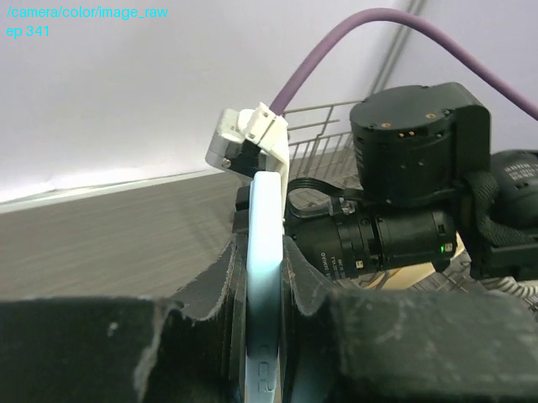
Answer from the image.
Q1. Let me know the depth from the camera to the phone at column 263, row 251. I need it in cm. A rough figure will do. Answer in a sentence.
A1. The camera sees the phone at column 263, row 251 at a depth of 11cm.

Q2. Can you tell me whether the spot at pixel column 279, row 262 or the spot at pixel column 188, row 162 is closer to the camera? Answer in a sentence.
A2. Out of the spot at pixel column 279, row 262 and the spot at pixel column 188, row 162, closest to the camera is the spot at pixel column 279, row 262.

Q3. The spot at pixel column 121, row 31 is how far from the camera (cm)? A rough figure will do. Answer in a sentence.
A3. The z-distance from the camera to the spot at pixel column 121, row 31 is 50cm.

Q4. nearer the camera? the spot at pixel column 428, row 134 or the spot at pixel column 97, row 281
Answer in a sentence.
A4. Looking at the spot at pixel column 428, row 134 and the spot at pixel column 97, row 281, the camera sits closer to the spot at pixel column 428, row 134.

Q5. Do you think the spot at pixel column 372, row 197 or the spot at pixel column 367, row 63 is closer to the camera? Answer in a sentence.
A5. Weighing the spot at pixel column 372, row 197 against the spot at pixel column 367, row 63 for camera distance, the nearer is the spot at pixel column 372, row 197.

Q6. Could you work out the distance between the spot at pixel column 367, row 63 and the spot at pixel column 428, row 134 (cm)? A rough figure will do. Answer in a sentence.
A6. The distance from the spot at pixel column 367, row 63 to the spot at pixel column 428, row 134 is 78cm.

